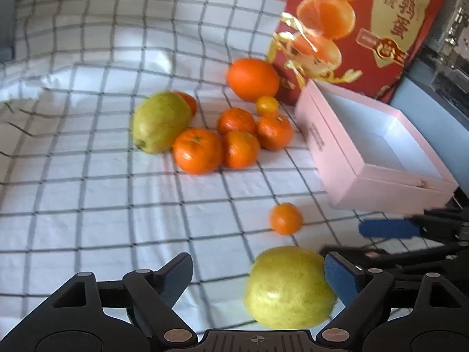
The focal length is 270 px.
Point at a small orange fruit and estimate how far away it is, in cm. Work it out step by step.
Position in the image: (286, 219)
Edges: (269, 221), (302, 216)
Apparent span = √((302 − 269)² + (221 − 216)²) = 33 px
Real span ≈ 3.0 cm
Depth = focal length × real span ÷ apparent span = 270 × 3.0 ÷ 33 = 24.5 cm
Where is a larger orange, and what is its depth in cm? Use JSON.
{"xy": [252, 78], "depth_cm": 35.7}
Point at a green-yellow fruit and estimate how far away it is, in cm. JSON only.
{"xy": [165, 114], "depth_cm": 23.6}
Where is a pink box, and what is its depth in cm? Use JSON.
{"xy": [391, 174], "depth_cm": 26.6}
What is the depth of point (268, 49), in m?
0.385
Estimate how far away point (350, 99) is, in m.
0.404
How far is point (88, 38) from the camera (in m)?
0.269
